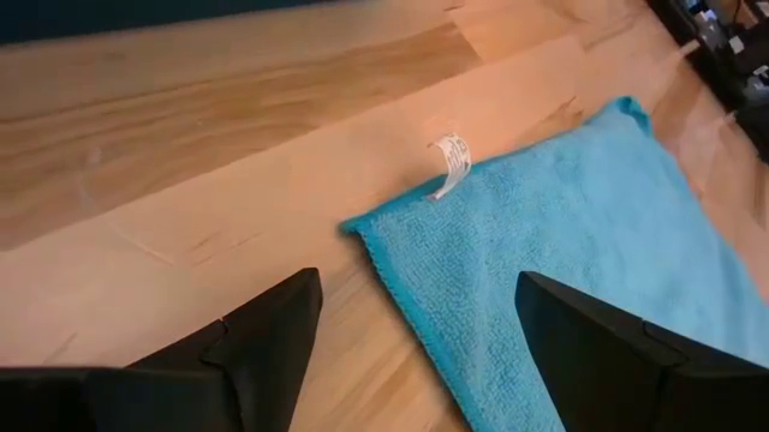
- Which image half, right or left, should the arm drop a lid in so it shares a side with the part of the cloth seen at column 574, row 209?
= right
- If the centre marker had to be moved to sit on the cloth seen at column 574, row 209, should the marker go left or right?
= right
